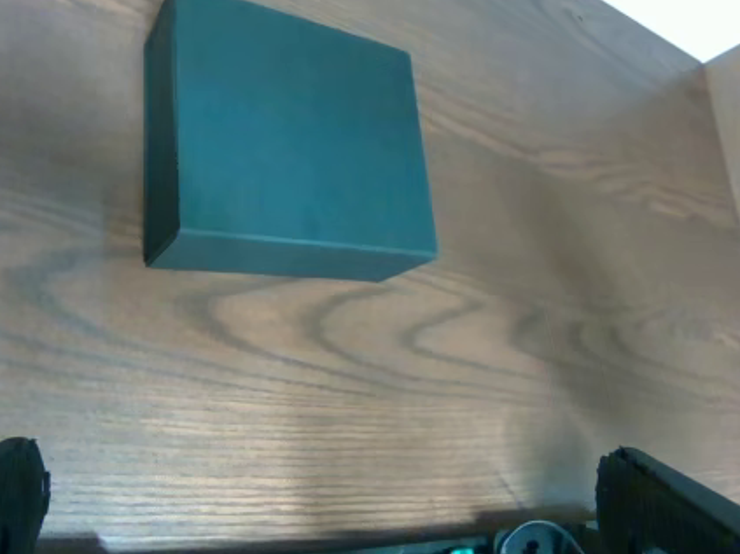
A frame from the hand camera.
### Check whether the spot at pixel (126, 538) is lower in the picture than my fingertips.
Yes.

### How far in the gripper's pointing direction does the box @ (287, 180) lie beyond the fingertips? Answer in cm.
About 29.8 cm.

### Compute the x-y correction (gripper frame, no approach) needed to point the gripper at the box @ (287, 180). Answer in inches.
1.0 in left; 1.5 in down.

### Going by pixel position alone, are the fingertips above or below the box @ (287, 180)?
Below.

